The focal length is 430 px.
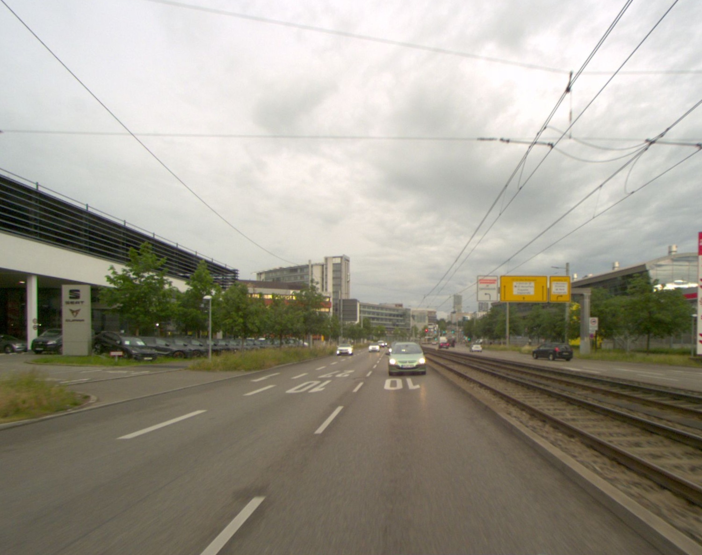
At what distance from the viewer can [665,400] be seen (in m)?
10.3

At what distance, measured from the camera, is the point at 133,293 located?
34249 mm

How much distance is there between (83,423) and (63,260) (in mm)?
33126

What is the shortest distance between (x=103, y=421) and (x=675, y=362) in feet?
117

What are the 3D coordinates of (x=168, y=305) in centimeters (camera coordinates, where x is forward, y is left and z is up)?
(3430, 1362, -240)

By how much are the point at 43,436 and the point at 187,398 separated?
5.45 meters

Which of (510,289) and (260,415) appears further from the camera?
(510,289)

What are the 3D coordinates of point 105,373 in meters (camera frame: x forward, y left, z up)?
(20.64, 11.15, -4.58)

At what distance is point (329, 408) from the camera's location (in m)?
10.6

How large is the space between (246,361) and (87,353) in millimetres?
11054

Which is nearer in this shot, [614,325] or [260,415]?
[260,415]

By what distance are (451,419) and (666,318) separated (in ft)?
115

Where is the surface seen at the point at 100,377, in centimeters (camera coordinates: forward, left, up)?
(1914, 1057, -439)

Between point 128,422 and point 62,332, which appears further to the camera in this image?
point 62,332

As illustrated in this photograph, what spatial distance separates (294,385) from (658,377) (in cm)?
1604

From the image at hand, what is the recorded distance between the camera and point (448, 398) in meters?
11.2

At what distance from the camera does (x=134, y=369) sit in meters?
23.4

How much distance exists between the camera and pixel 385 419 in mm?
8709

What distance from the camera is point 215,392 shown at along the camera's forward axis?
15.7 metres

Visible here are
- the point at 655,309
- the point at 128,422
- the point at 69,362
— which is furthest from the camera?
the point at 655,309

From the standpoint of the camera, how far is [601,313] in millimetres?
43450

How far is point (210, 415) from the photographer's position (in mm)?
10446

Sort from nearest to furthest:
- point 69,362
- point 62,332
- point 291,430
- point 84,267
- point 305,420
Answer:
point 291,430 < point 305,420 < point 69,362 < point 62,332 < point 84,267
